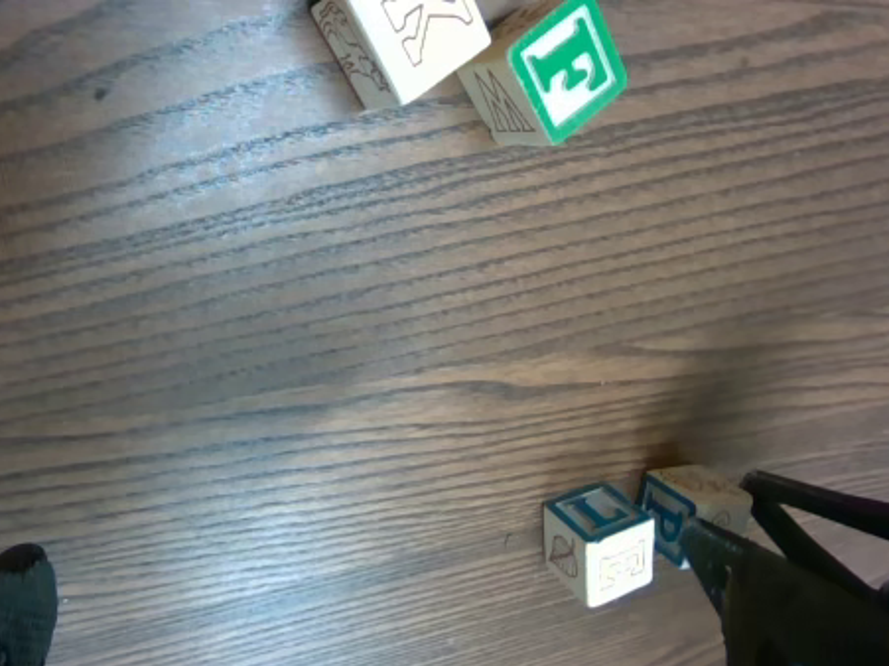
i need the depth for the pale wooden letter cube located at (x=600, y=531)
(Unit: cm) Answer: That's 23.4 cm.
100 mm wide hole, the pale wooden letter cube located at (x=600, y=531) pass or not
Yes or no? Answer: Yes
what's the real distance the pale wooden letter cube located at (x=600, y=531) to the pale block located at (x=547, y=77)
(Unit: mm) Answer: ~157 mm
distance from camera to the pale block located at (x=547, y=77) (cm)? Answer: Roughly 16.8 cm from the viewpoint.
